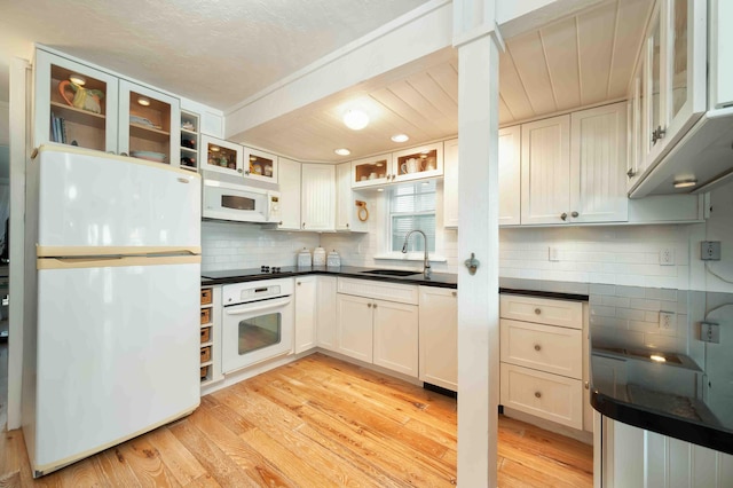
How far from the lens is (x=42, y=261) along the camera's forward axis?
1435 mm

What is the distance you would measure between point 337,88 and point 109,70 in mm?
1535

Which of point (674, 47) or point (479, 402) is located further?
point (479, 402)

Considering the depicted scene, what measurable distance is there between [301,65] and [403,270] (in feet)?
6.72

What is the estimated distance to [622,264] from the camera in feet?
6.68

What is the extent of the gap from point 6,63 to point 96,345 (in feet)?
6.15

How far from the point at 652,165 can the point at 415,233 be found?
2.06 meters

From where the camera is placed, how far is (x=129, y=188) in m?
1.67

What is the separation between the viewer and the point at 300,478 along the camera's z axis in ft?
4.90

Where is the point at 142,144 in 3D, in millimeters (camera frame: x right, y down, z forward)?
(-1692, -749, 2230)

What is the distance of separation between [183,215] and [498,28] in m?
2.00

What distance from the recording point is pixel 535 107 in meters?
2.03

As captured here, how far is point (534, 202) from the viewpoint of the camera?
2168 millimetres

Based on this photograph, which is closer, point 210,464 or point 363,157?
point 210,464

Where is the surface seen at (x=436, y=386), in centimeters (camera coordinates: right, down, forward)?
(56, 114, 236)

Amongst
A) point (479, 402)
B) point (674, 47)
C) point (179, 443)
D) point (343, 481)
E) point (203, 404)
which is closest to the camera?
point (674, 47)

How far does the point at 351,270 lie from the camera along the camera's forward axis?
123 inches

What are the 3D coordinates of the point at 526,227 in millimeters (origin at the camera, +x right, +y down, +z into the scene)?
(1208, -126, 2232)

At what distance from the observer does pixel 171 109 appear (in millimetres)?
2223

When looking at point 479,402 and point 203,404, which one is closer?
point 479,402

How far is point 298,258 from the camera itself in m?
3.46

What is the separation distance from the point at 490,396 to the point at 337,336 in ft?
6.08

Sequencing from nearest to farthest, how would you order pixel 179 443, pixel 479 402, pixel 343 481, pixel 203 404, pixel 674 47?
pixel 674 47, pixel 479 402, pixel 343 481, pixel 179 443, pixel 203 404
